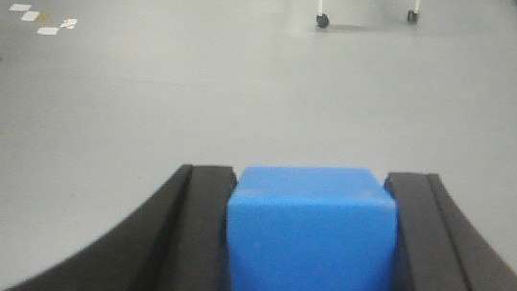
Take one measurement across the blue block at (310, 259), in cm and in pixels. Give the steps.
Real size ~ 3.5 cm
Opposite edges: (229, 259), (393, 260)
Size in the image = sqrt((393 - 229)**2 + (260 - 259)**2) = 164 px
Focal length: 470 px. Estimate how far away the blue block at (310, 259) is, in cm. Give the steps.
Depth = focal length * real size / size in the image = 470 * 3.5 / 164 = 10.0 cm
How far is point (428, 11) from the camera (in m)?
2.26
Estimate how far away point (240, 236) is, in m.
0.10
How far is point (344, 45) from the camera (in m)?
1.98
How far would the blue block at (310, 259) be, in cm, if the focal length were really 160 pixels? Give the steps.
Depth = focal length * real size / size in the image = 160 * 3.5 / 164 = 3.4 cm
